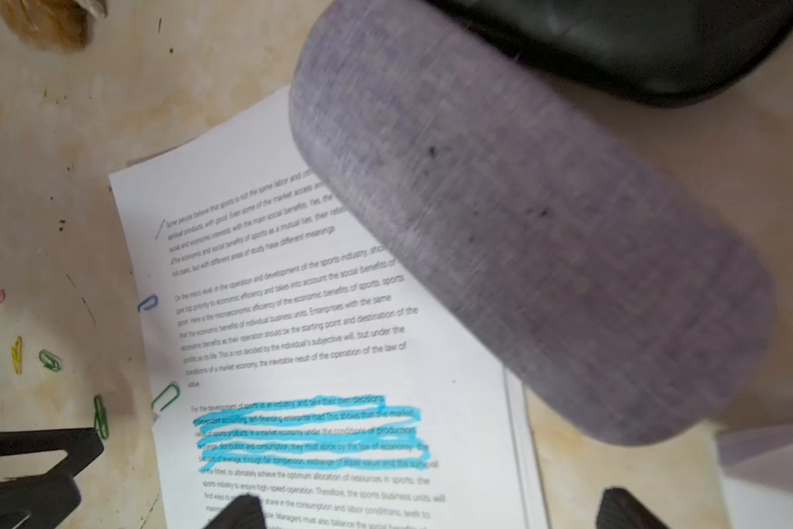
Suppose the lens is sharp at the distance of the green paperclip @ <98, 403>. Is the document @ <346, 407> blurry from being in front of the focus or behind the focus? in front of the focus
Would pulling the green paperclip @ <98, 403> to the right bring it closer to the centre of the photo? yes
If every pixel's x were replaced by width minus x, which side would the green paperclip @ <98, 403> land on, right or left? right
